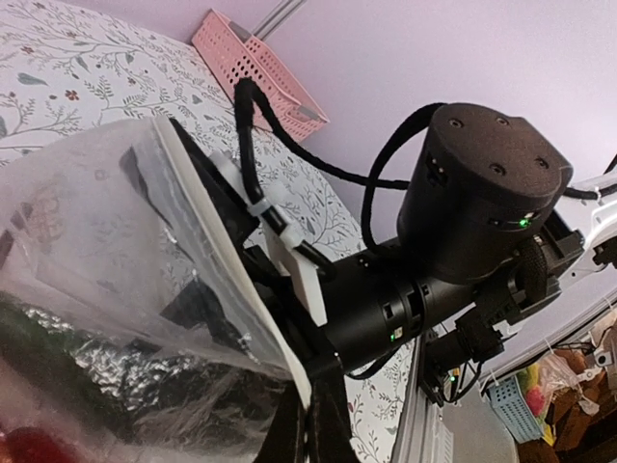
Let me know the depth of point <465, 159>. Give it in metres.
0.096 metres.
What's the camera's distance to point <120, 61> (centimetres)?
33.7 centimetres.
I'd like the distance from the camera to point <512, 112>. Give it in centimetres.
55.6 centimetres.
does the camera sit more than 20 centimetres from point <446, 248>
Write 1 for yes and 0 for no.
0
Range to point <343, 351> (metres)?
0.134 metres.
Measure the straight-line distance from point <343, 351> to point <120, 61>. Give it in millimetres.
419 millimetres.
